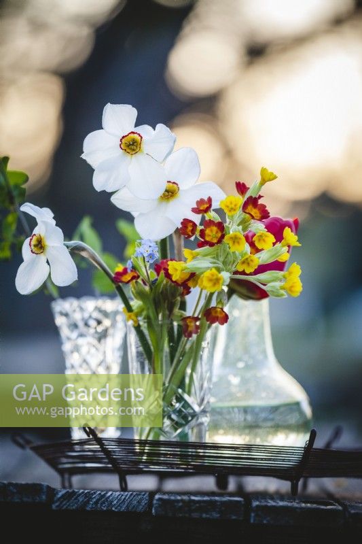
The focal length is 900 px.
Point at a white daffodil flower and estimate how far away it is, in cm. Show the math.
Position in the image: (172, 198)
Opposite edges: (135, 224), (199, 175)
Size in pixels = √((199 - 135)² + (224 - 175)²) = 81 px
Real size ≈ 4.9 cm
Depth = focal length · real size / size in pixels = 900 · 4.9 / 81 = 54.4 cm
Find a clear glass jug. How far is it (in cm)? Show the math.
Position in the image: (254, 383)
Opposite edges: (232, 296), (269, 443)
Size in pixels = √((269 - 232)² + (443 - 296)²) = 152 px
Real size ≈ 10.3 cm
Depth = focal length · real size / size in pixels = 900 · 10.3 / 152 = 61.0 cm
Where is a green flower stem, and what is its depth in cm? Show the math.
Position in the image: (117, 287)
Opposite edges: (73, 240), (151, 362)
Size in pixels = √((151 - 73)² + (362 - 240)²) = 145 px
Real size ≈ 8.9 cm
Depth = focal length · real size / size in pixels = 900 · 8.9 / 145 = 55.2 cm
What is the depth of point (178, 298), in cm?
54.1
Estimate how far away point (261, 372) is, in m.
0.62
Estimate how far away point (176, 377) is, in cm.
54.7
